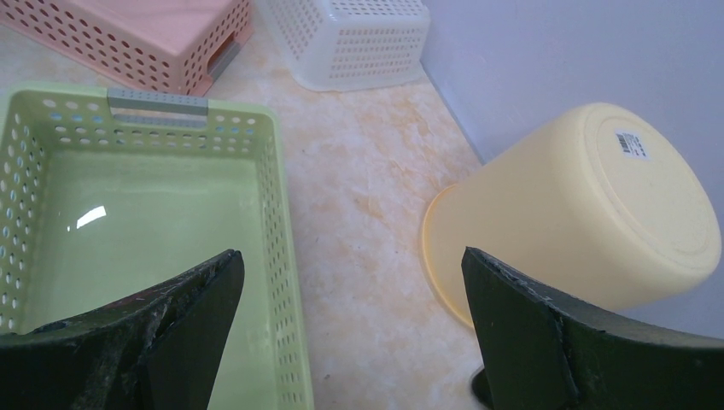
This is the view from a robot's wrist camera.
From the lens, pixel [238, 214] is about 43.1 cm away.
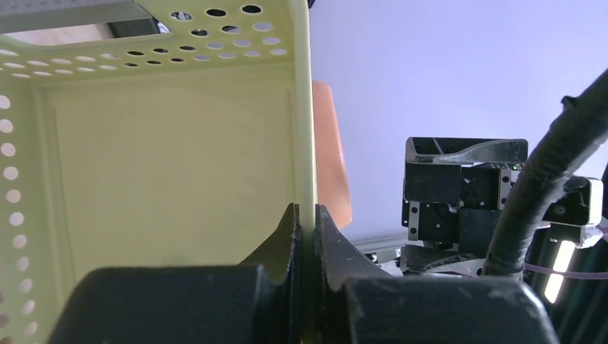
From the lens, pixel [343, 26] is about 63.5 cm away.
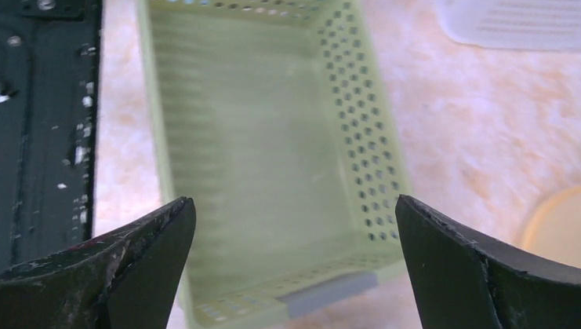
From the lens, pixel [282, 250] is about 35.3 cm away.
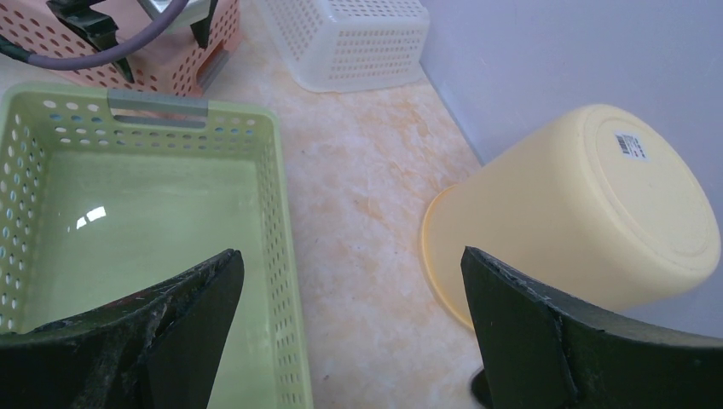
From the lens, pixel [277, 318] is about 34.3 cm away.
